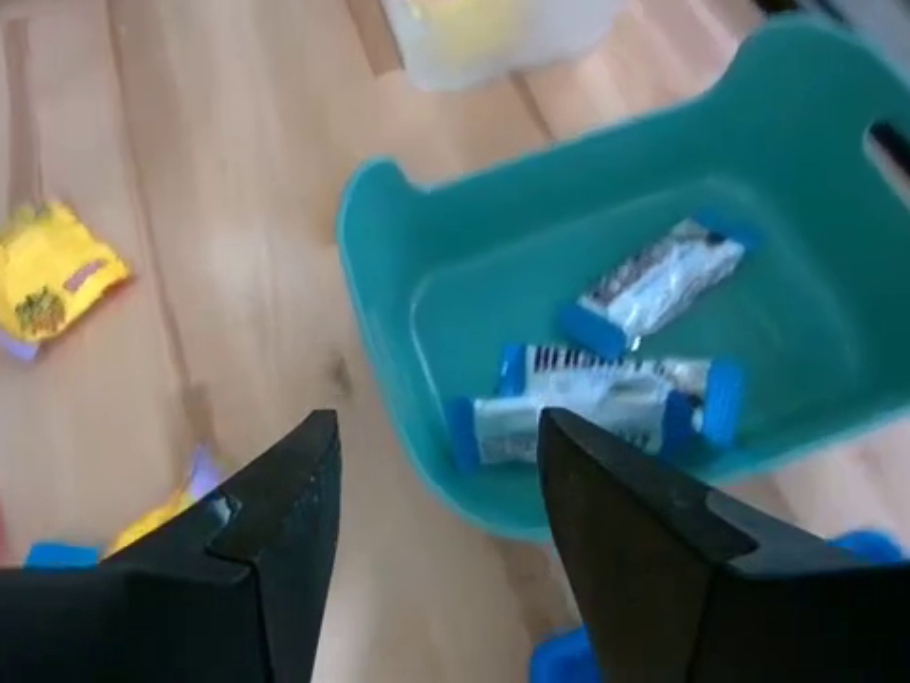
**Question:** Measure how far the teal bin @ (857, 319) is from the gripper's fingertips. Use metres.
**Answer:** 0.222 metres

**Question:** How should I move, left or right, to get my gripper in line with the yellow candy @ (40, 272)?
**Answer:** left

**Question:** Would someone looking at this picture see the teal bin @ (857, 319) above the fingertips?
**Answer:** yes

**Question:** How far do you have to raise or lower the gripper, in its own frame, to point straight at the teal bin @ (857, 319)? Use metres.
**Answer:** down: 0.023 metres

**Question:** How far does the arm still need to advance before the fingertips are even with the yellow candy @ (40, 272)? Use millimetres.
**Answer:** 193 millimetres

